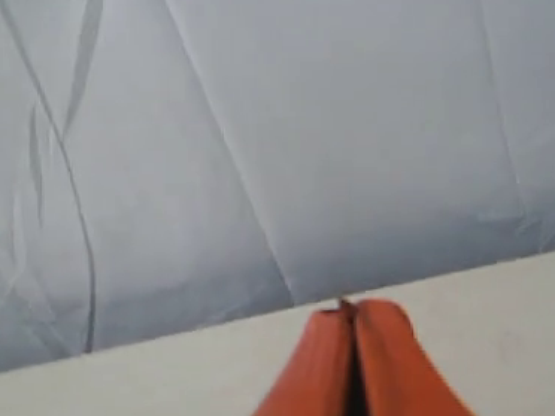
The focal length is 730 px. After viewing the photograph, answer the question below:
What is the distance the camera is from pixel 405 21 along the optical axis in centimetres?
57.8

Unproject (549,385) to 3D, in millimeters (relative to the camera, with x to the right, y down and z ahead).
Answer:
(196, 128, 524)

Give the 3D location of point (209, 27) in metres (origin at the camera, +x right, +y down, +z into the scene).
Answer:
(-0.055, -0.147, 0.598)

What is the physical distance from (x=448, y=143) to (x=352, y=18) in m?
0.14

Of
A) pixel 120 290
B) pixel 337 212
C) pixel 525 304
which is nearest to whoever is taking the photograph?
pixel 525 304

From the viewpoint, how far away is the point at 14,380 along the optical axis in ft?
2.40

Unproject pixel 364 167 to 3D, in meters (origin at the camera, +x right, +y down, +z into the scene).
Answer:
(0.079, -0.036, 0.658)

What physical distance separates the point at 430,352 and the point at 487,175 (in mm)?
171

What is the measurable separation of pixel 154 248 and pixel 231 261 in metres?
0.07

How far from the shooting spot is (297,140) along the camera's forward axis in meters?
0.65

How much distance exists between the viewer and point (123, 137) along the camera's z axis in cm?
66.6

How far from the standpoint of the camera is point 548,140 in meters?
0.62

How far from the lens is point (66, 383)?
2.309 ft

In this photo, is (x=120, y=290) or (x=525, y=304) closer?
(x=525, y=304)

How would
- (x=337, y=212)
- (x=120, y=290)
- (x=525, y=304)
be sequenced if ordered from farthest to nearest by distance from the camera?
1. (x=120, y=290)
2. (x=337, y=212)
3. (x=525, y=304)

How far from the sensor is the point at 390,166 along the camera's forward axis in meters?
0.66

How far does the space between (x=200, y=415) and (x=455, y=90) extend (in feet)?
1.11

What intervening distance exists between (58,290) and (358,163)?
1.094 feet

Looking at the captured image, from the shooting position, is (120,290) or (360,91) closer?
(360,91)

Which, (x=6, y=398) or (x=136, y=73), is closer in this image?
(x=136, y=73)

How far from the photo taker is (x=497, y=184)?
0.65 metres

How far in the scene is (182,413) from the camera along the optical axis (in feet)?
2.05

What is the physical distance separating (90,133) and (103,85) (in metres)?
0.05
